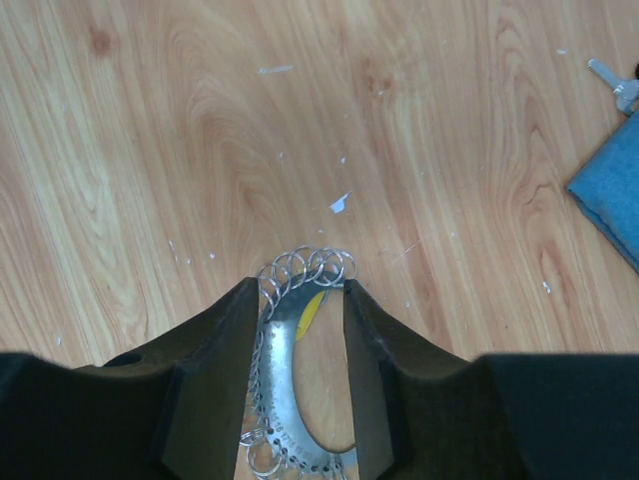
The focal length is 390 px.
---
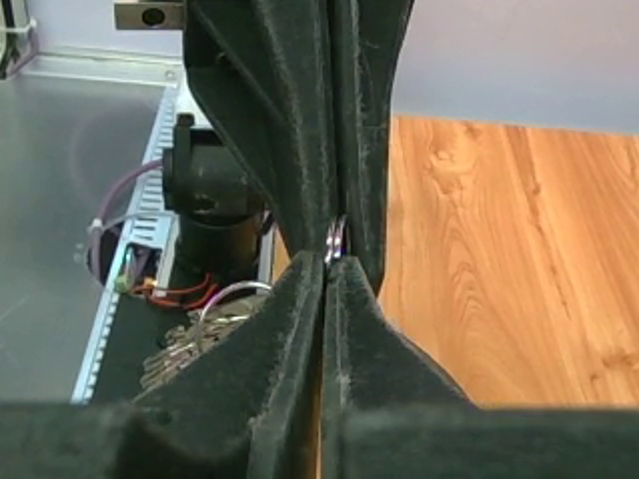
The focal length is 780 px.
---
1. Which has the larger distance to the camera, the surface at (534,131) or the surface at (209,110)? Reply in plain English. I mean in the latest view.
Comparing the surface at (209,110) and the surface at (534,131), the more distant object is the surface at (534,131).
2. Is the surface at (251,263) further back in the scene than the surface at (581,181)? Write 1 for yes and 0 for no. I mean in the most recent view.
0
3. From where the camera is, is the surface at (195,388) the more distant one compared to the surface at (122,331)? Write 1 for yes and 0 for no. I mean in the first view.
0
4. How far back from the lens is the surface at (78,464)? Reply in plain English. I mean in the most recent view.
The depth at the surface at (78,464) is 3.3 centimeters.
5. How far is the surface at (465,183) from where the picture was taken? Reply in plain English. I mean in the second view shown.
In camera coordinates, the surface at (465,183) has a depth of 77.8 centimeters.
